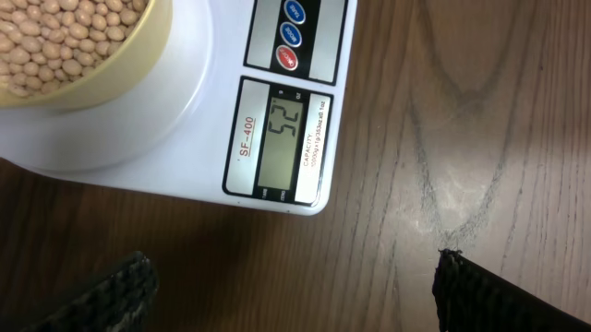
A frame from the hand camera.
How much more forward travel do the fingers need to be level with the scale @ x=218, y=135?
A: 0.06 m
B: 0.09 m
B
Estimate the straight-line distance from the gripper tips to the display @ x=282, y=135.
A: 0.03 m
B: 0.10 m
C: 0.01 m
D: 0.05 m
B
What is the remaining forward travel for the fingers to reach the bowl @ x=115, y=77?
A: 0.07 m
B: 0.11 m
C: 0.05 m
C
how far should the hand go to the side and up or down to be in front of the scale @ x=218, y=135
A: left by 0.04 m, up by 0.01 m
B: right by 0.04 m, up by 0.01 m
A
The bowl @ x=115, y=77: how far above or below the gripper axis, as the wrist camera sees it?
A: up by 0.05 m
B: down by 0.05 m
A
